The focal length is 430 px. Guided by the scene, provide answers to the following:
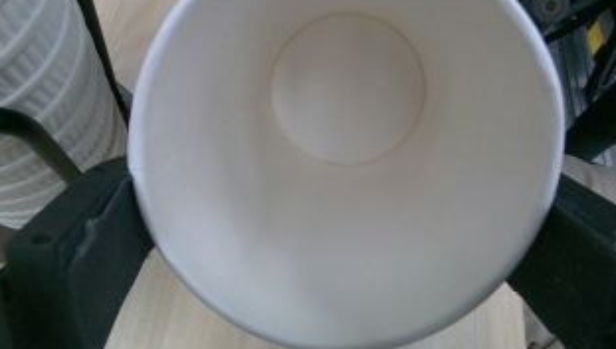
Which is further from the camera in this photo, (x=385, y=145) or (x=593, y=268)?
(x=385, y=145)

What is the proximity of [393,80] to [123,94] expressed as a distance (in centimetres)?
16.3

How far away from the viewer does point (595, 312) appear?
68mm

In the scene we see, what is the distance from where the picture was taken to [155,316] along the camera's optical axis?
8.07 inches

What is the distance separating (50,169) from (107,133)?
1.36 inches

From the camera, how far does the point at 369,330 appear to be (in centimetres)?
8.5

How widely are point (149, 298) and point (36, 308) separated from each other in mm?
155

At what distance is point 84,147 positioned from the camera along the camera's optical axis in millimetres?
154

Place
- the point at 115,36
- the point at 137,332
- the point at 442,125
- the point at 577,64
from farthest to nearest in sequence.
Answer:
1. the point at 577,64
2. the point at 115,36
3. the point at 137,332
4. the point at 442,125

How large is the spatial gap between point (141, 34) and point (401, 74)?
0.638 feet

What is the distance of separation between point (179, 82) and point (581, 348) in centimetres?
8.1

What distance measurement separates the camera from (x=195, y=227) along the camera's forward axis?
88 mm

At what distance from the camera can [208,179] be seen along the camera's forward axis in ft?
0.312

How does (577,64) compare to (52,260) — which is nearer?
(52,260)

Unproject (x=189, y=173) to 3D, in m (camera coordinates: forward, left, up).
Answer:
(0.090, 0.025, 0.000)

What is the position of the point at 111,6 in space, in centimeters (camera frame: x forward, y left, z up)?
(25.8, 12.5, 10.6)

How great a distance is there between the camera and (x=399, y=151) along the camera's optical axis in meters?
0.131

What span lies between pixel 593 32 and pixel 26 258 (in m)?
1.718

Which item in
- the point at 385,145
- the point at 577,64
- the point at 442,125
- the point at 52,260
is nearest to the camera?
the point at 52,260

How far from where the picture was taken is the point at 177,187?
8.6 centimetres

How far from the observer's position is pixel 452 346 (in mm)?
235

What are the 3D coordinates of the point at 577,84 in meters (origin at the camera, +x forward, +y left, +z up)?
(1.308, -0.789, 0.267)

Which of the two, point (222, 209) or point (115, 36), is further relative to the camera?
point (115, 36)
